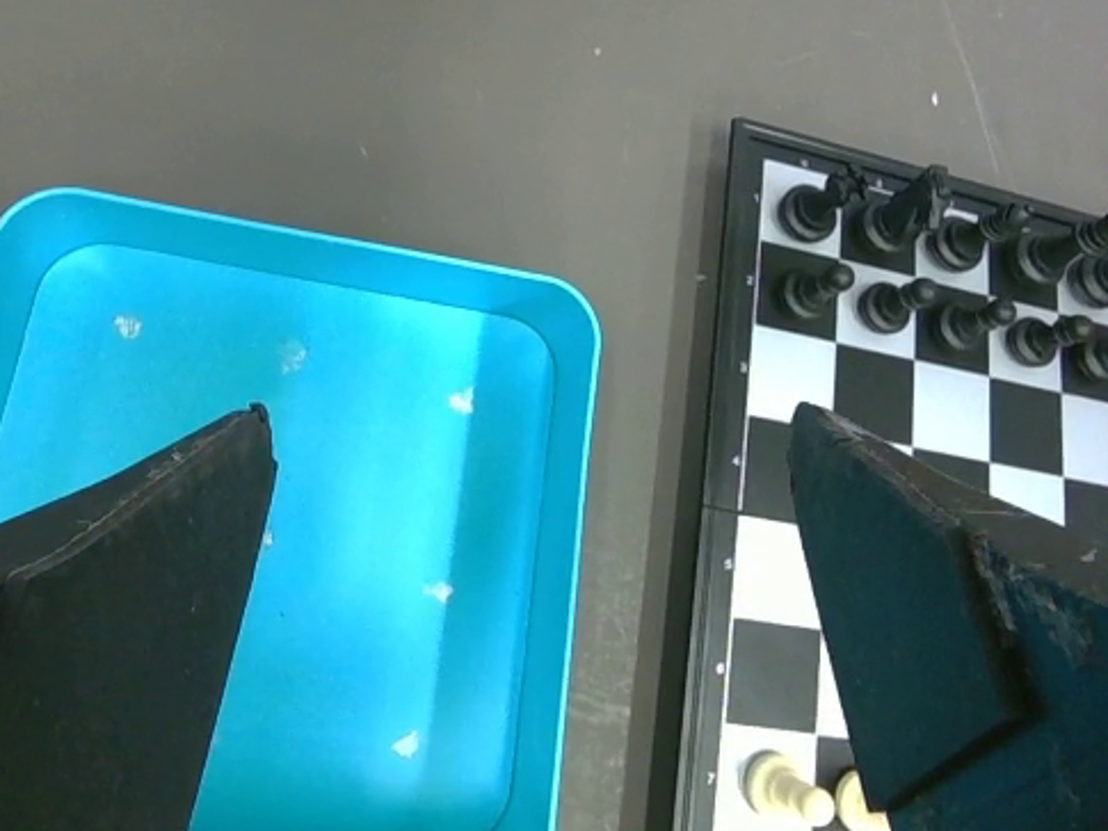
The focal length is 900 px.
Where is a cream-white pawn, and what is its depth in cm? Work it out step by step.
Pixel: (775, 788)
Edge pixels: (751, 766), (820, 825)
Apparent size = sqrt((820 - 751)**2 + (825 - 766)**2) = 91 px
Real size ~ 2.7 cm
Depth = focal length * real size / apparent size = 900 * 2.7 / 91 = 26.7 cm
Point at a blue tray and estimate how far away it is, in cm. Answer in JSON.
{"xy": [389, 727], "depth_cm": 29.3}
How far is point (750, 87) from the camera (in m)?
0.395
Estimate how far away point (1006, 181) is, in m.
0.418
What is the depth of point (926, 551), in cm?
9.8
